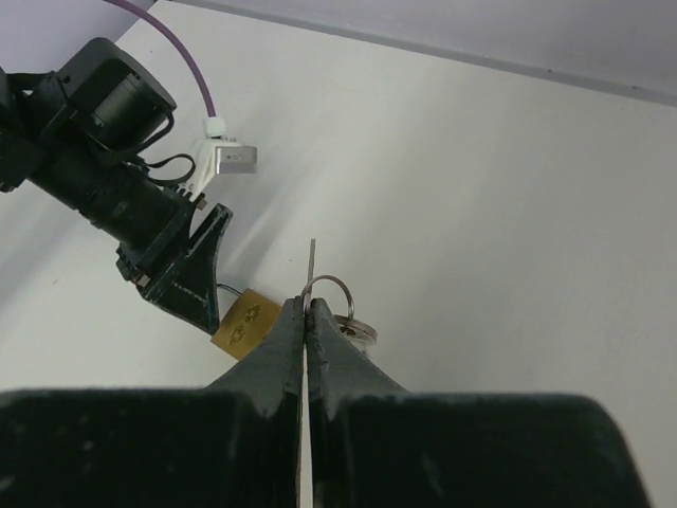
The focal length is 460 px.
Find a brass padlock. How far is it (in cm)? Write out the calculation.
Pixel: (245, 323)
Edges: (227, 351), (264, 296)
Size in the image = √((264 - 227)² + (351 - 296)²) = 66 px
Actual size ≈ 6.5 cm
Depth = focal length × actual size / size in the image = 460 × 6.5 / 66 = 45.3 cm
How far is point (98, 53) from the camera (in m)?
0.302
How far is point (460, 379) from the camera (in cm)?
39.7
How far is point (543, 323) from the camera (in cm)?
40.3
